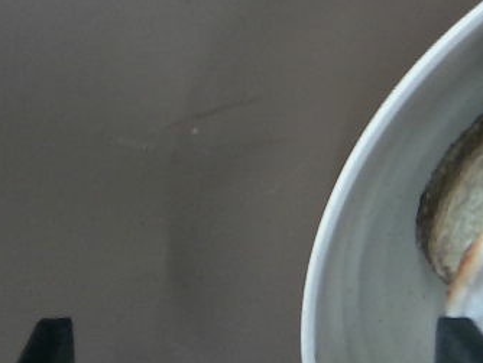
What do the fingertips have to move, sideways, up/down and forward/back, to reach the round off-white plate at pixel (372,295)? (Unit: cm)
=> 3.4 right, then 0.4 up, then 1.9 forward
